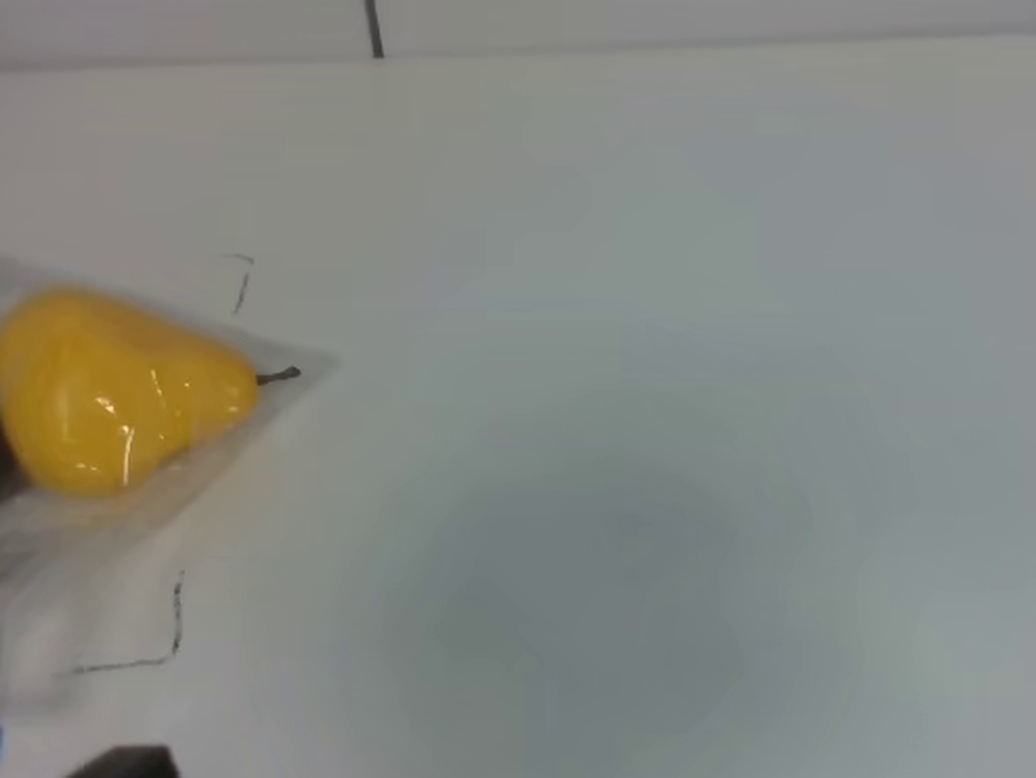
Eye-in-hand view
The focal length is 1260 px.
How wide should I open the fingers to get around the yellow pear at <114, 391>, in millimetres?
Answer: Probably around 76 mm.
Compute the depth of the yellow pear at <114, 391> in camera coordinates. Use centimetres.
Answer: It's roughly 46.9 cm from the lens.
